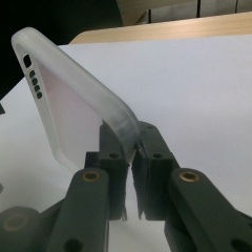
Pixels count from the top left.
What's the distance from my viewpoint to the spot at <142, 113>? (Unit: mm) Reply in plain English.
The spot at <142, 113> appears at a camera distance of 308 mm.

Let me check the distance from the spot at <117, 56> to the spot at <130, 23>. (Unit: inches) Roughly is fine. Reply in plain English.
The 3D distance between the spot at <117, 56> and the spot at <130, 23> comes to 66 in.

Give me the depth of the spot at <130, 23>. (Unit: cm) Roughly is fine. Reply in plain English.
The spot at <130, 23> has a depth from the camera of 192 cm.

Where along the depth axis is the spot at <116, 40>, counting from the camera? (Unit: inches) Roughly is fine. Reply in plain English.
From the viewpoint of this photo, the spot at <116, 40> is 21 in away.

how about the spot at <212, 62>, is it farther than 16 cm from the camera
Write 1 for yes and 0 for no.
1

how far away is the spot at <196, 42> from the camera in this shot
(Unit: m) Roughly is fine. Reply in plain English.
The spot at <196, 42> sits 0.37 m from the camera.

